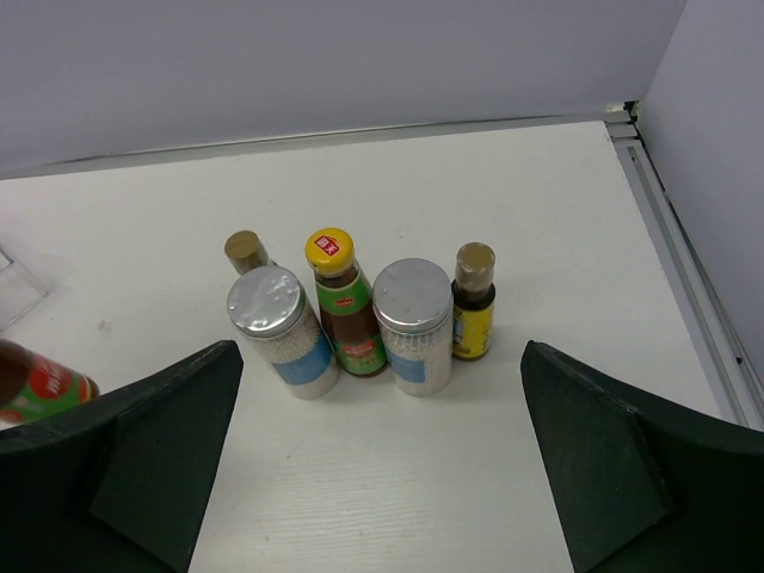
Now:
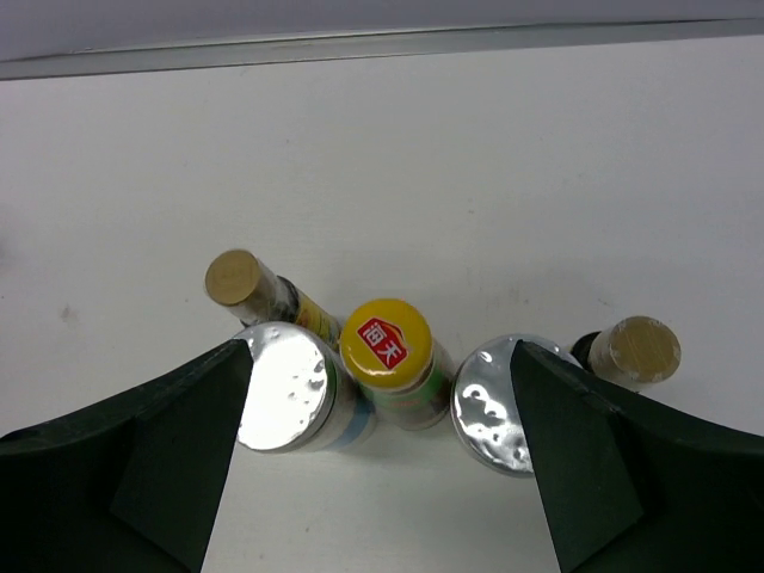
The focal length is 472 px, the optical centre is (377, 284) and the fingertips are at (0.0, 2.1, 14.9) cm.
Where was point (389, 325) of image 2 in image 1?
[330, 237]
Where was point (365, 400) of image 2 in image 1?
[326, 337]
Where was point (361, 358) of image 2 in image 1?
[315, 255]
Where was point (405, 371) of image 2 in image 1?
[338, 260]
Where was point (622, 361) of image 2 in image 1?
[464, 263]
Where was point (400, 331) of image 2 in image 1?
[336, 239]
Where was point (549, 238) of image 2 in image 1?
[454, 248]
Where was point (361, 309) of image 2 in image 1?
[315, 233]
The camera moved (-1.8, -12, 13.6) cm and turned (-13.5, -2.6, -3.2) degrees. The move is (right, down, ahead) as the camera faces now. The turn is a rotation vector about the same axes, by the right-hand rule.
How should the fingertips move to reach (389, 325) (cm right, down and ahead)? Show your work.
In image 1: (330, 237)
Lens distortion: small
Without the rotation = (330, 237) rotated by (13.5, 2.6, 3.2) degrees = (356, 118)
Parallax in y = 118 - 325 = -207 px
Pixels from centre = 118 - 284 = -166 px
Depth = (focal length * move down - pixels from centre * move ahead) / parallax = (472 * (-12) - (-166) * 13.6) / (-207) = (-5664 - (-2257.6)) / (-207) = -3406.4 / (-207) = 16.5 cm
Right of the camera = (x - centre x) * depth / focal length = (389 - 377) * 16.5 / 472 = 0.4 cm
Down from the camera = (y - centre y) * depth / focal length = (325 - 284) * 16.5 / 472 = 1.4 cm
Offset = (right, down, depth) - fingertips = (0.4, 1.4, 16.5) - (0.0, 2.1, 14.9) = (0.4, -0.7, 1.6) cm
Would closing now pinch that exact spot? maybe
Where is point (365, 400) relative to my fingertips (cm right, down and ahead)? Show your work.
In image 1: (326, 337)
Lens distortion: small
Without the rotation = (326, 337) rotated by (13.5, 2.6, 3.2) degrees = (348, 223)
Parallax in y = 223 - 400 = -177 px
Pixels from centre = 223 - 284 = -61 px
Depth = (focal length * move down - pixels from centre * move ahead) / parallax = (472 * (-12) - (-61) * 13.6) / (-177) = (-5664 - (-829.6)) / (-177) = -4834.4 / (-177) = 27.3 cm
Right of the camera = (x - centre x) * depth / focal length = (365 - 377) * 27.3 / 472 = -0.7 cm
Down from the camera = (y - centre y) * depth / focal length = (400 - 284) * 27.3 / 472 = 6.7 cm
Offset = (right, down, depth) - fingertips = (-0.7, 6.7, 27.3) - (0.0, 2.1, 14.9) = (-0.7, 4.6, 12.4) cm
Would closing now pinch that exact spot? no
